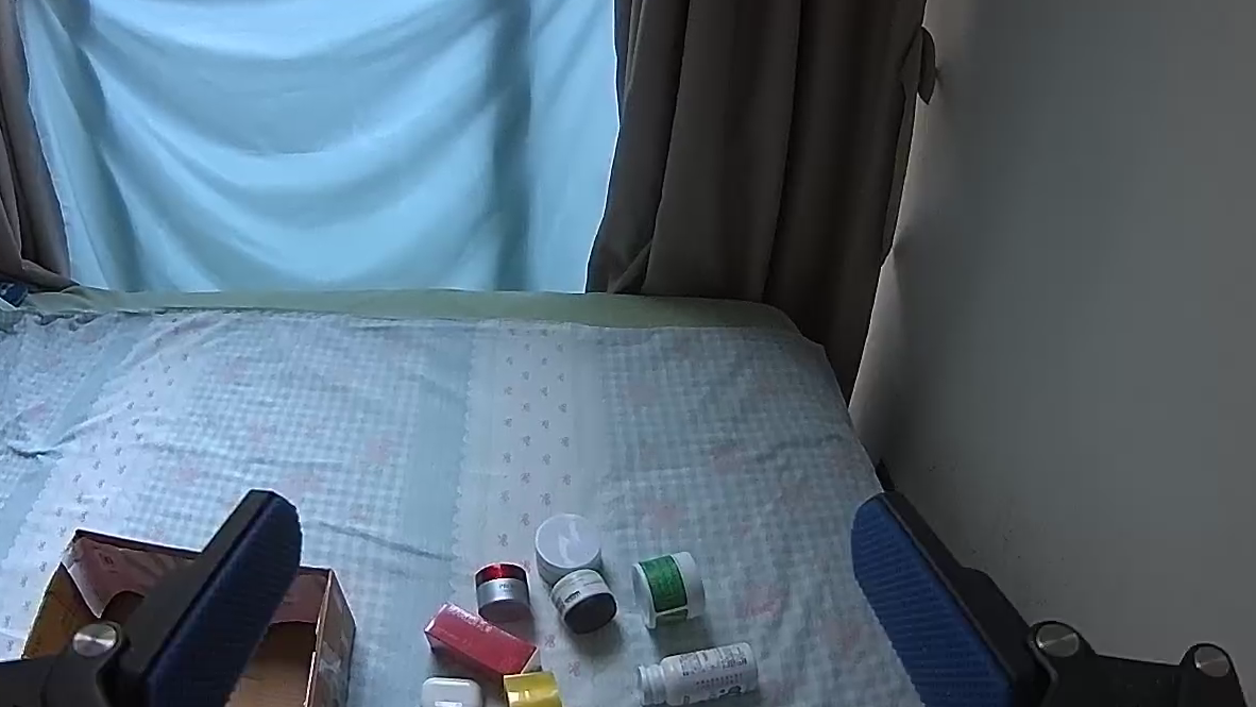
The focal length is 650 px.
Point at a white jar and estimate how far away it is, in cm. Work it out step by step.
Position in the image: (567, 544)
Edge pixels: (536, 555), (599, 535)
Apparent span = √((599 - 536)² + (555 - 535)²) = 66 px
Physical span ≈ 6.6 cm
Depth = focal length · physical span / apparent span = 650 · 6.6 / 66 = 65.0 cm
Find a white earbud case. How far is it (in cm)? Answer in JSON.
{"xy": [454, 701], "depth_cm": 49.7}
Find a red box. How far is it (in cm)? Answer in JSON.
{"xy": [477, 640], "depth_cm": 52.7}
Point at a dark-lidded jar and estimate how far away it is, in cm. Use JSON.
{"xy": [583, 603], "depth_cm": 55.6}
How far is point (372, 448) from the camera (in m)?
0.760
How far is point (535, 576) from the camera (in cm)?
62.5
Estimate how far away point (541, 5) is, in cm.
100.1
